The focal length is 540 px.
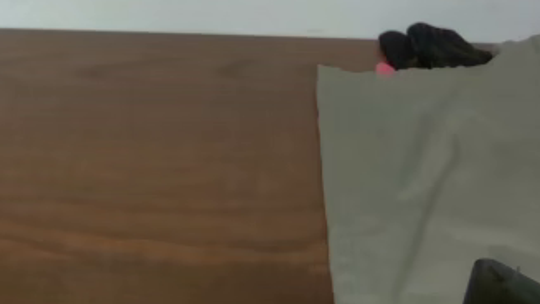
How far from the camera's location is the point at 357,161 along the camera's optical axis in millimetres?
417

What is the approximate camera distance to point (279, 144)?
0.430 metres

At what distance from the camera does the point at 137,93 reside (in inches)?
18.78

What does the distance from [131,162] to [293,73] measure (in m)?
0.203

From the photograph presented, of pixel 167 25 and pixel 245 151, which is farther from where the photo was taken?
pixel 167 25

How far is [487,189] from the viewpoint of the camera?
37.9 cm

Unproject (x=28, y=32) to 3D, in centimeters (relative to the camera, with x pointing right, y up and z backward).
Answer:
(-27.2, 13.5, -56.7)

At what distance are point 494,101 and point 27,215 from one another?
37.8 cm

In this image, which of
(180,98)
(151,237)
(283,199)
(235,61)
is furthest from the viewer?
(235,61)

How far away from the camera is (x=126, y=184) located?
0.375 metres

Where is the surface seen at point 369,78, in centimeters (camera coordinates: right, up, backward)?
(9.2, 7.1, -52.2)

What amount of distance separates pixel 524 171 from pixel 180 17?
1.200 ft

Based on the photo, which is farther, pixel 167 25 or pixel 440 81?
pixel 167 25

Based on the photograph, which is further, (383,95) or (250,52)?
(250,52)

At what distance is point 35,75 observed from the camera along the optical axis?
0.491m

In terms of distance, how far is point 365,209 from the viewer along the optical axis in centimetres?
37.2

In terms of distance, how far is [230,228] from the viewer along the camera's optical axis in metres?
0.351

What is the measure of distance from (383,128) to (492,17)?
244mm

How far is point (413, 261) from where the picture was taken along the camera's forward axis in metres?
0.330

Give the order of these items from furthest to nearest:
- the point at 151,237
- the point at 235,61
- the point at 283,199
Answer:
the point at 235,61
the point at 283,199
the point at 151,237

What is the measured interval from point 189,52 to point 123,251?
0.285 m

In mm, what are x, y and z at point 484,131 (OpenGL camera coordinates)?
(162, 17, -435)

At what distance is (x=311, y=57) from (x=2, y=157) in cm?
32.0
